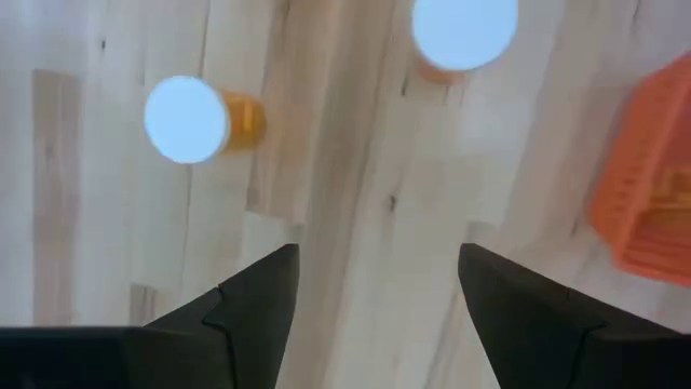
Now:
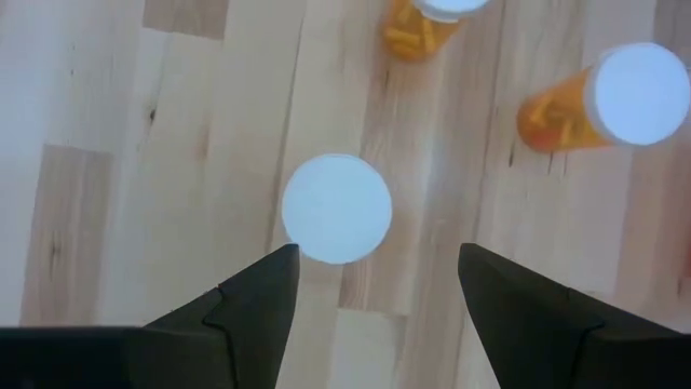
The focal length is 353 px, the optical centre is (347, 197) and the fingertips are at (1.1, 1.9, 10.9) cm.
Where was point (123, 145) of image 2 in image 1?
[85, 69]
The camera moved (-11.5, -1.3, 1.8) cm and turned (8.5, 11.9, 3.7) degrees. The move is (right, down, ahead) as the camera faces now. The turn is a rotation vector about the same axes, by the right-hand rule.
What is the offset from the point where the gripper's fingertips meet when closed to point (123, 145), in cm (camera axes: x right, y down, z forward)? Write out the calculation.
Same point in image 1: (85, 69)
Lens distortion: small
With the camera's turn undone = (85, 69) rotated by (-8.5, -11.9, -3.7) degrees = (-43, 128)
Disparity in x = -43 − 123 = -166 px
Pixels from centre = -43 − 347 = -390 px
Depth = (focal length × move right − pixels from centre × move ahead) ÷ disparity = (353 × (-11.5) − (-390) × 1.8) ÷ (-166) = (-4059.5 − (-702)) ÷ (-166) = -3357.5 ÷ (-166) = 20.2 cm
Right of the camera = (x − centre x) × depth ÷ focal length = (123 − 347) × 20.2 ÷ 353 = -12.8 cm
Down from the camera = (y − centre y) × depth ÷ focal length = (145 − 197) × 20.2 ÷ 353 = -3.0 cm
From the fingertips = (right, down, depth) − fingertips = (-12.8, -3.0, 20.2) − (1.1, 1.9, 10.9) = (-13.9, -4.9, 9.3) cm
Between the fingers? no
